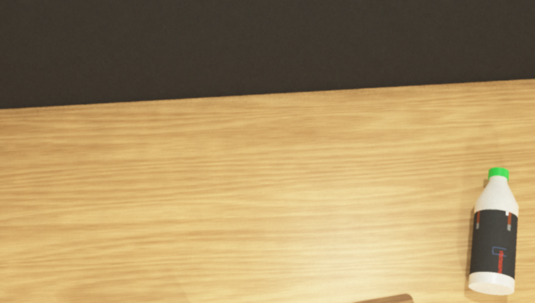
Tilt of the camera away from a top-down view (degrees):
23
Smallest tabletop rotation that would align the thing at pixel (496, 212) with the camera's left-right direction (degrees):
79
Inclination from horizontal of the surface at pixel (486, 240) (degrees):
37
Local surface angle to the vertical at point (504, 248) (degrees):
78
